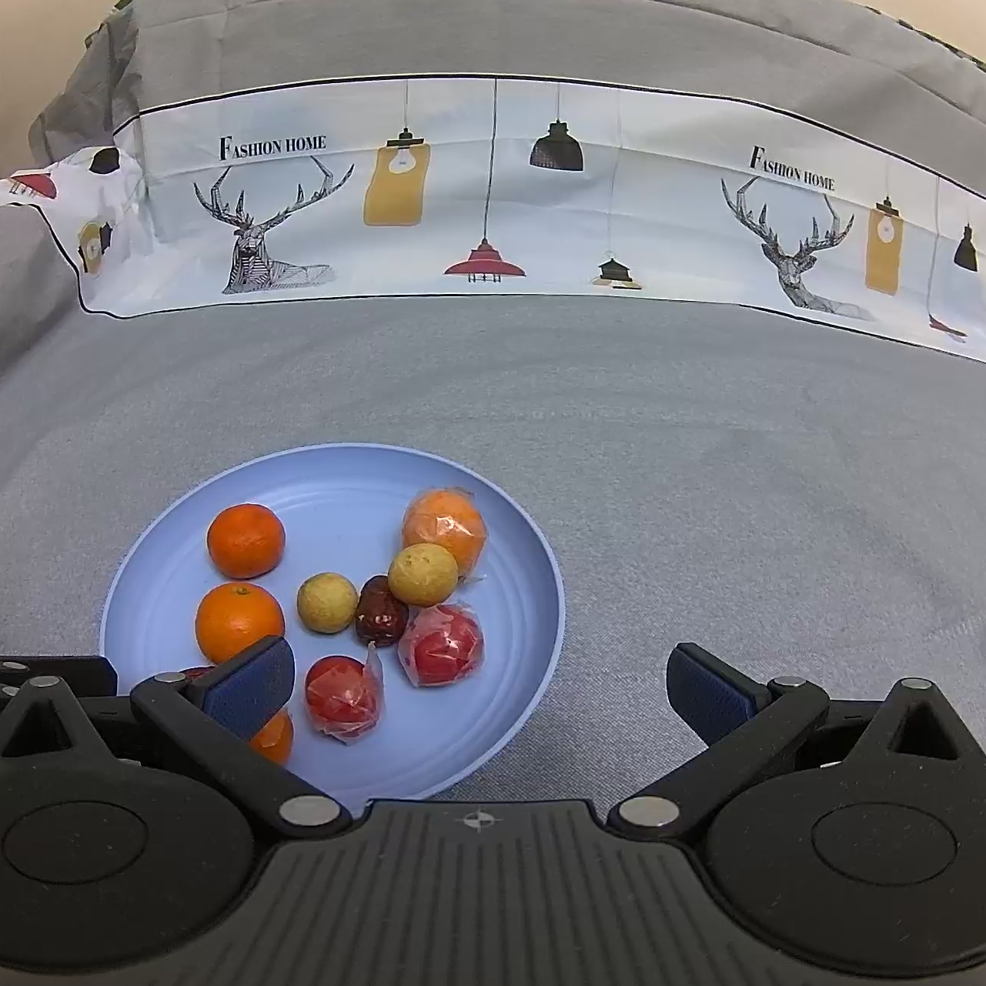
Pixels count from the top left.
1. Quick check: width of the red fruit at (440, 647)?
3.2 centimeters
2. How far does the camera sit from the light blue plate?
29.5 centimeters
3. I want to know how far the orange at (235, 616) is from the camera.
20.7 centimeters
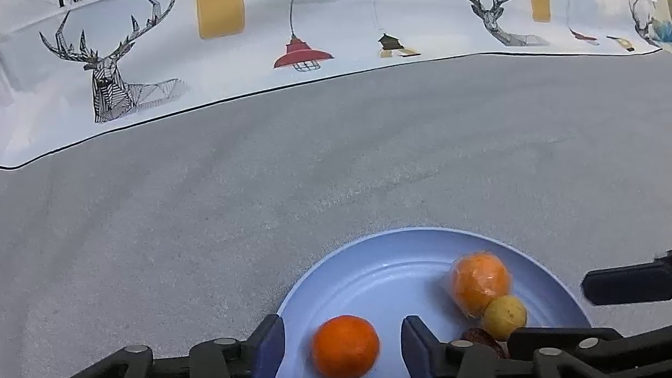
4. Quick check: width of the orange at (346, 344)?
3.7 centimeters
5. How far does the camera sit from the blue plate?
26.3 centimeters
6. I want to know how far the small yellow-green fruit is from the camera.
21.2 centimeters
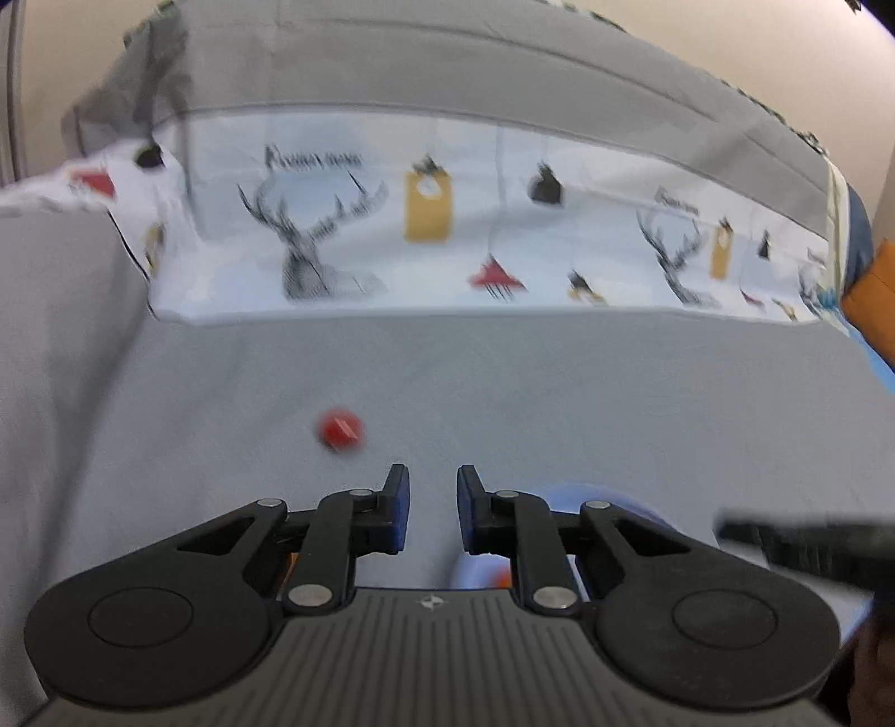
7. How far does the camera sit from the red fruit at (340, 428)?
31.1 centimeters
